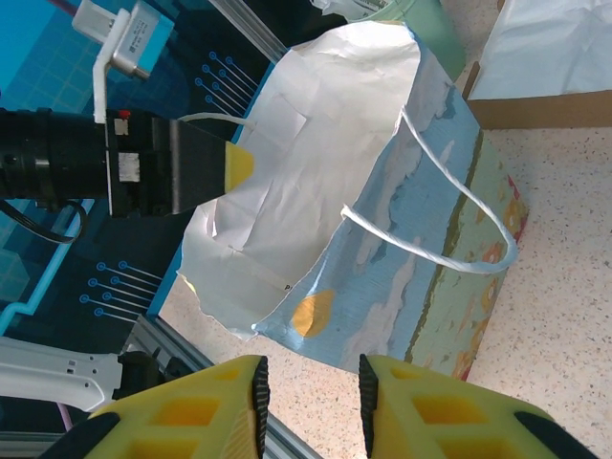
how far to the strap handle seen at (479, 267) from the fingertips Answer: 0.10 meters
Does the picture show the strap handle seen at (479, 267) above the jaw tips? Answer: yes
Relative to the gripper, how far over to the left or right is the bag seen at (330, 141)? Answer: right: 0.02 meters
